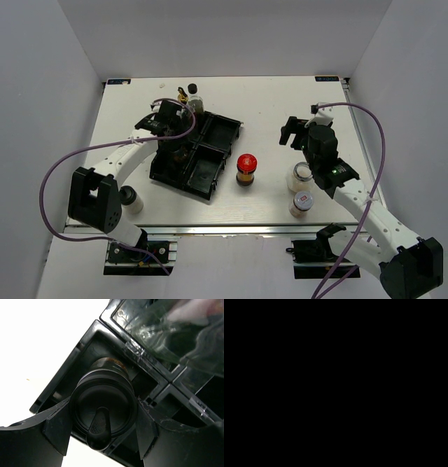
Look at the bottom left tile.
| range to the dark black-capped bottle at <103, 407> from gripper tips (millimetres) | 34 |
